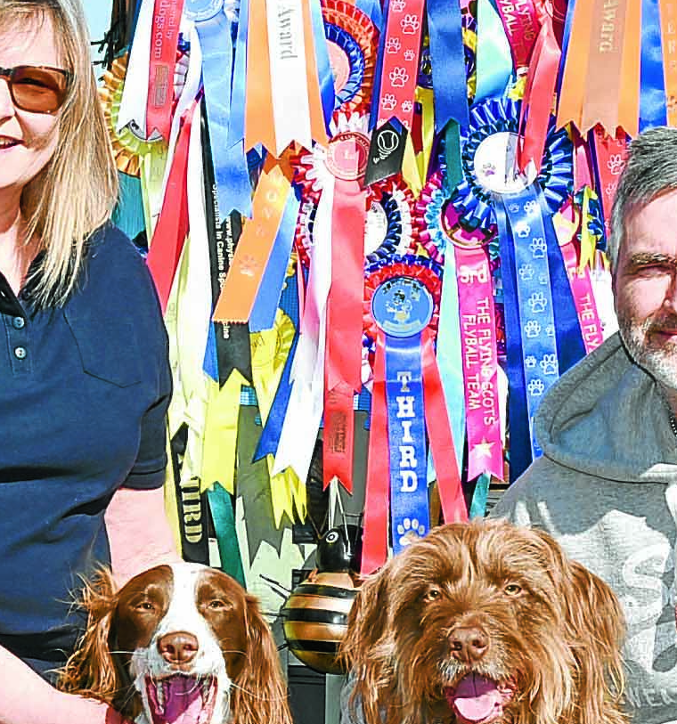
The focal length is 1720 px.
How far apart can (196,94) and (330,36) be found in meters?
0.31

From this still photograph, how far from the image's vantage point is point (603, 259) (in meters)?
3.67

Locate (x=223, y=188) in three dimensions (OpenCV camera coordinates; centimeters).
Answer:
(-24, -36, 365)

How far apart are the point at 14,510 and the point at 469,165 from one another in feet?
4.58

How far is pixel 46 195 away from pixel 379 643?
3.04 ft

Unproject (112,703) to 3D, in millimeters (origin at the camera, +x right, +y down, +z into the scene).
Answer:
(-351, 529, 2647)

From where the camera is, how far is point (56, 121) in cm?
282

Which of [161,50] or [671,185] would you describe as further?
[161,50]

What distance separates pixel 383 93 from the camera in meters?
3.65

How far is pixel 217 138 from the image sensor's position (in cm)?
364

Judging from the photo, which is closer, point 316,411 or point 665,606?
point 665,606

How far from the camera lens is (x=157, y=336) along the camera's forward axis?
2964mm

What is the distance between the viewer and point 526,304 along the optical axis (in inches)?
140

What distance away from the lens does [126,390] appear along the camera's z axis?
9.34 feet

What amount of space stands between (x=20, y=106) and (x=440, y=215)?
1.17 metres

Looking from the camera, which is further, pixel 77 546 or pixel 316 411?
pixel 316 411

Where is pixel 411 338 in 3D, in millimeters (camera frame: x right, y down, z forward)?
(154, -48, 3603)

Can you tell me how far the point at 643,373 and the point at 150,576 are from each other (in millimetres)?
864

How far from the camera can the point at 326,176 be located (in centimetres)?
367

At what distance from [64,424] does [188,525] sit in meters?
1.04

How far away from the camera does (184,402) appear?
12.1 ft
